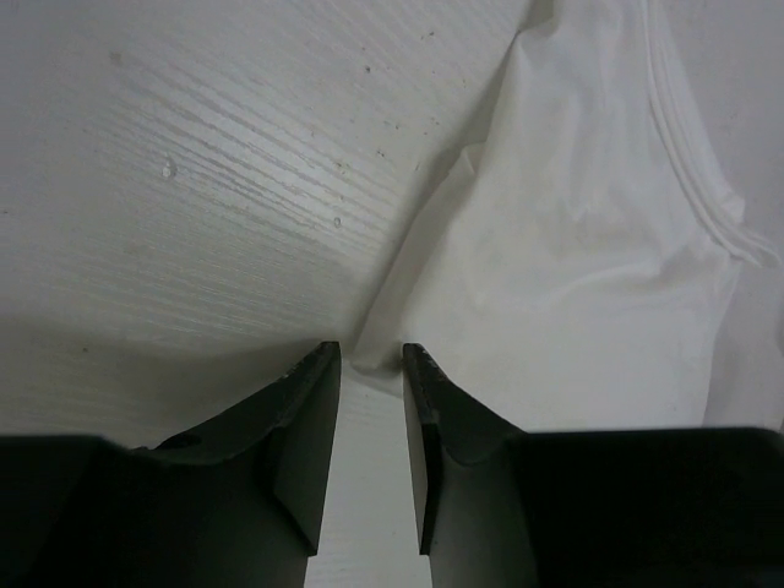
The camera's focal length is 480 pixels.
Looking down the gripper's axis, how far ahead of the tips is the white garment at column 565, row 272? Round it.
7 centimeters
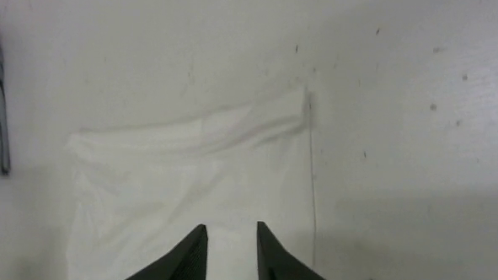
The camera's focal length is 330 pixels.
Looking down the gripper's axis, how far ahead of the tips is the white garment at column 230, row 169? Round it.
10 centimeters
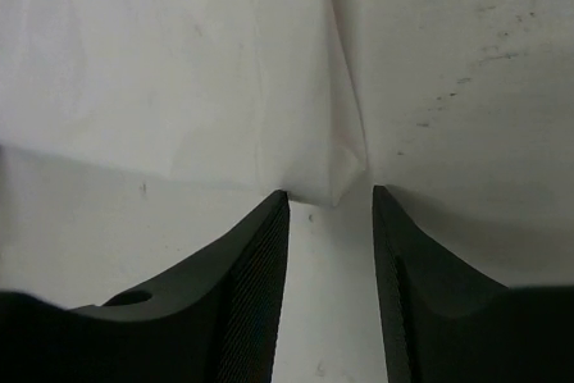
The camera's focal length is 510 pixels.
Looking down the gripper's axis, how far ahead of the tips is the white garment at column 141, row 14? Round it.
9 centimeters
